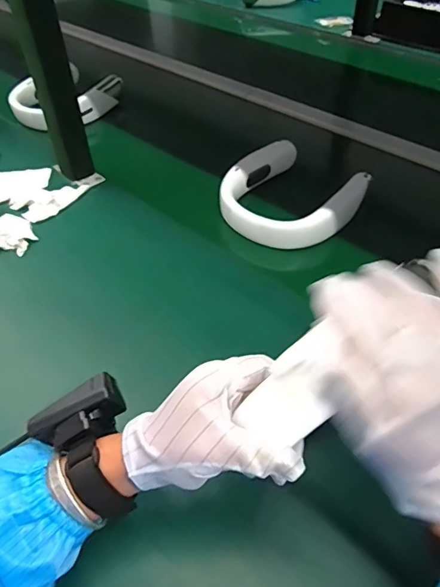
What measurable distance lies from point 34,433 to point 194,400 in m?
0.136

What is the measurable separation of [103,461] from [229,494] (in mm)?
132

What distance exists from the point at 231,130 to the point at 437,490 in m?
1.611

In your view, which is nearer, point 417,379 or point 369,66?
point 417,379

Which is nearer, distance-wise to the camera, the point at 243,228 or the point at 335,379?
the point at 335,379

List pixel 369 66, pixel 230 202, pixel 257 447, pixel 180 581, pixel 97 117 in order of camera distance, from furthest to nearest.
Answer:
1. pixel 369 66
2. pixel 97 117
3. pixel 230 202
4. pixel 180 581
5. pixel 257 447

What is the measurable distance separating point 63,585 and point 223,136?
159.5cm

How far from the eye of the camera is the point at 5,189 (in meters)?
0.724

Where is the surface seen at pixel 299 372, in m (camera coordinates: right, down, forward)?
(0.048, 0.048, 0.276)

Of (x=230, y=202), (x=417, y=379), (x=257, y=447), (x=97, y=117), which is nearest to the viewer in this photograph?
(x=417, y=379)

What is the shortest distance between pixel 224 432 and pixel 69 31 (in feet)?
4.533

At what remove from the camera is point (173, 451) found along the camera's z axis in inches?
11.55

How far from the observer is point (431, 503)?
0.266m

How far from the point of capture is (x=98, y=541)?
0.375 meters

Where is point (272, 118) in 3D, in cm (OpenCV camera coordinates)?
(19.3, -63.7, 165.7)

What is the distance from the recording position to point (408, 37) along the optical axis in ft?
3.914

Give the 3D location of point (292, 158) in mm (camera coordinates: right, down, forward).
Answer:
(118, -223, 748)

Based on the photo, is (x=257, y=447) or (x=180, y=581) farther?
(x=180, y=581)

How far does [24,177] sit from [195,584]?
64.2 centimetres

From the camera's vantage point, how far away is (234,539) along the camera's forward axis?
1.232 feet

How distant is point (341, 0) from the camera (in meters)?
1.480

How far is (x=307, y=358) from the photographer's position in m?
0.278

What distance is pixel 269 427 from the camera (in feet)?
0.931
